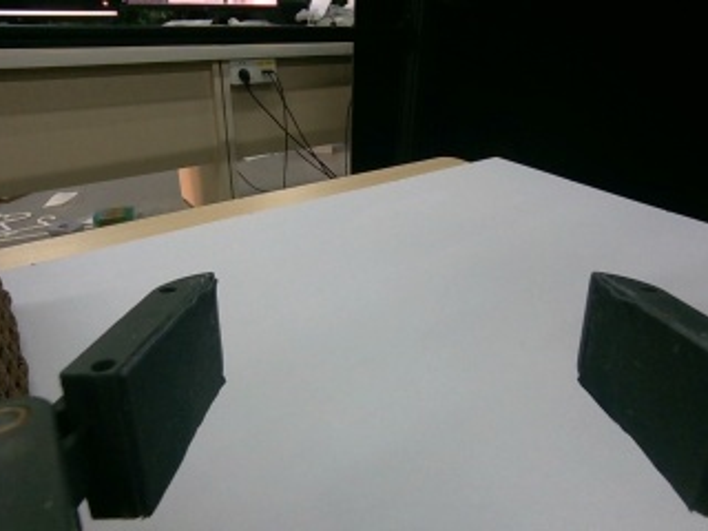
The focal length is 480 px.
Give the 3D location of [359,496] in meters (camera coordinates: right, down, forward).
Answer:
(0.003, 0.107, 0.222)

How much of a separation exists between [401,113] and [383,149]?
132mm

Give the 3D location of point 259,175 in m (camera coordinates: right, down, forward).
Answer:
(-0.417, -0.399, 2.142)

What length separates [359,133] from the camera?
62.32 inches

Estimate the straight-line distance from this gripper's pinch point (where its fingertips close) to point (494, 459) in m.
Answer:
0.170

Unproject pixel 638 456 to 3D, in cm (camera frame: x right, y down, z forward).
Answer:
(14.9, 10.0, 24.6)

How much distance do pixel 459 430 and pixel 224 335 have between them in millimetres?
165

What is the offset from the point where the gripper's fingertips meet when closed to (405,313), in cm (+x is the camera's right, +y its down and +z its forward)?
(2.7, 2.8, 24.1)

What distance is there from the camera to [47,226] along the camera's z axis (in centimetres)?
195.1

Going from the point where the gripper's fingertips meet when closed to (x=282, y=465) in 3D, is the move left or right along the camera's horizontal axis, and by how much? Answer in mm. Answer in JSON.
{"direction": "left", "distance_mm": 47}

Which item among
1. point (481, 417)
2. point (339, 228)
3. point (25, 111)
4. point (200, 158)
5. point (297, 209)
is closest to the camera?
point (481, 417)

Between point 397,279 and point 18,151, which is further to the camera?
point 18,151

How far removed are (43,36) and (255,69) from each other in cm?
62.9

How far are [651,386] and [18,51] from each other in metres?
1.641

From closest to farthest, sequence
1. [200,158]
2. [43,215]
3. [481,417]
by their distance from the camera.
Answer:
[481,417]
[200,158]
[43,215]

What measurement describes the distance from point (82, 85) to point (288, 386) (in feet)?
4.900

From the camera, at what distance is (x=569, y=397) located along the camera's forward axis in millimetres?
283

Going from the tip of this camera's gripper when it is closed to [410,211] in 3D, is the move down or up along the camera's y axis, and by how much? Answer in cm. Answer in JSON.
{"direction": "up", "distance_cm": 6.7}

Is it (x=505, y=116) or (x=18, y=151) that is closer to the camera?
(x=505, y=116)

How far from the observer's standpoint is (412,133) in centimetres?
153.8

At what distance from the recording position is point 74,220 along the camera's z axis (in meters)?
2.010

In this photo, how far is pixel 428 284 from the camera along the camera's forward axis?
0.391 metres

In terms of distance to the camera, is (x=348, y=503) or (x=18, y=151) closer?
(x=348, y=503)

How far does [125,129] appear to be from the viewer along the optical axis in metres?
1.539

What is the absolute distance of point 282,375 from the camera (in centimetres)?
29.3

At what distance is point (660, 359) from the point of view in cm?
7.7

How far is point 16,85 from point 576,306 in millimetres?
1557
